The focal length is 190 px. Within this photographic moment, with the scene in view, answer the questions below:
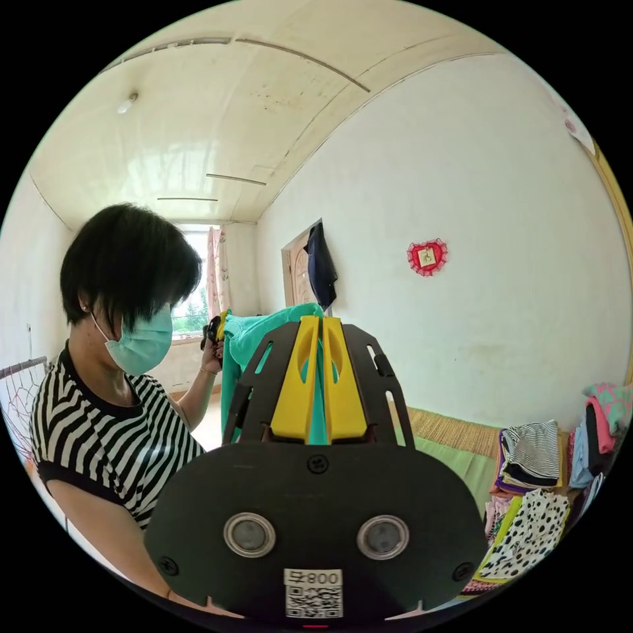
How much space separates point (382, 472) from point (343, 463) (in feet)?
0.040

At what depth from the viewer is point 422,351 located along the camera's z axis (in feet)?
4.278

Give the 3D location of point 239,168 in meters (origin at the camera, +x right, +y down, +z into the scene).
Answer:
(-1.207, -2.281, 2.066)

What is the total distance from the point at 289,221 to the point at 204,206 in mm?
1902

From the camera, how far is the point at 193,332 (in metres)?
3.305

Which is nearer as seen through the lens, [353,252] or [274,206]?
[353,252]

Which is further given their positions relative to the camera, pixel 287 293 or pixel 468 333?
pixel 287 293

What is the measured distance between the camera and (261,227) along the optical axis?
3.619m

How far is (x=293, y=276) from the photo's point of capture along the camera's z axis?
2987 millimetres

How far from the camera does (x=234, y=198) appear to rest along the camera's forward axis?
2.817 meters

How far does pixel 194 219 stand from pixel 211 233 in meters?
0.555

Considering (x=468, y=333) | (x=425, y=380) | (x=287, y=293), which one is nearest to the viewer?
(x=468, y=333)

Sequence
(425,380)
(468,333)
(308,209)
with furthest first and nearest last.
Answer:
(308,209) > (425,380) > (468,333)

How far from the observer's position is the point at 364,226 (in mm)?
1594

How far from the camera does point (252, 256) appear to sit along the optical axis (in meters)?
3.890

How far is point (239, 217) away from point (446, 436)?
479.4 centimetres

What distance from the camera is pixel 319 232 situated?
81.34 inches

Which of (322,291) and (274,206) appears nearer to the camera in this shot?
(322,291)

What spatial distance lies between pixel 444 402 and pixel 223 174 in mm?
3907

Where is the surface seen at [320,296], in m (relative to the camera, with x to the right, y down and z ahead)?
(0.004, -0.272, 2.014)

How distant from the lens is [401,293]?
1.406 m

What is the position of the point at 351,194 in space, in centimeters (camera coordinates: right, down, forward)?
(33.0, -130.4, 163.6)

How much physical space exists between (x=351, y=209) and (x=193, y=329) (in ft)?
11.775
